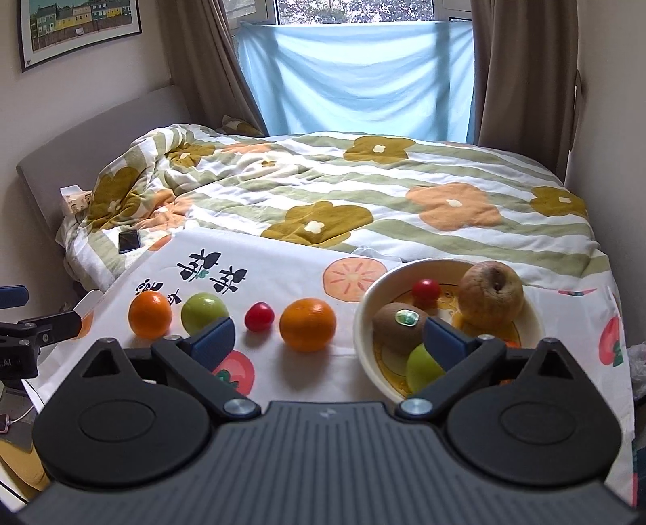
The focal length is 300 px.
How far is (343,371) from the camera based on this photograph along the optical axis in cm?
27.8

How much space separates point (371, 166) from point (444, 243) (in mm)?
481

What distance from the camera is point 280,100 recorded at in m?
1.604

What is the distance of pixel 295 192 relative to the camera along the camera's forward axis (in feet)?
3.225

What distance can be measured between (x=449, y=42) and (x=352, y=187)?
3.245 ft

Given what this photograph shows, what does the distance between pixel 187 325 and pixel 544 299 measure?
0.433 m

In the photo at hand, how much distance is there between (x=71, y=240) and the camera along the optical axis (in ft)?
2.813

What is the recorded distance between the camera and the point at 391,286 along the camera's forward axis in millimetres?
332

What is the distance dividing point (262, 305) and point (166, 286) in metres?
0.179

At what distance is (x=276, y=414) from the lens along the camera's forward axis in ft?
0.179

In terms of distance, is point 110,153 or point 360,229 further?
point 110,153

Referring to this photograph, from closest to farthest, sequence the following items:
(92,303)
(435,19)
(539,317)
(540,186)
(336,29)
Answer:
1. (539,317)
2. (92,303)
3. (540,186)
4. (435,19)
5. (336,29)

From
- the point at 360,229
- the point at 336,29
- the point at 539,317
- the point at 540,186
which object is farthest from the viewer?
the point at 336,29

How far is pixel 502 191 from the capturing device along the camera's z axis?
86.1 cm

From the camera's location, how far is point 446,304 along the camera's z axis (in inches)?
12.73

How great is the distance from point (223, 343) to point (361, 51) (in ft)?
5.272

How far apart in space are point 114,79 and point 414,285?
170.8cm

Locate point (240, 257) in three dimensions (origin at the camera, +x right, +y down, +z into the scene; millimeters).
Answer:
(-127, 14, 436)

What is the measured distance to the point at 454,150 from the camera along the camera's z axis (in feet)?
3.587

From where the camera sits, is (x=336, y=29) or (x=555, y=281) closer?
(x=555, y=281)

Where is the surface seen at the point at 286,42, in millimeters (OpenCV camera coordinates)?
(-219, -1133, 1370)

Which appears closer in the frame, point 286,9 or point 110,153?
point 110,153

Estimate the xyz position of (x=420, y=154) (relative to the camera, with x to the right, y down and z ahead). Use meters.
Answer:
(0.365, -0.364, 1.090)
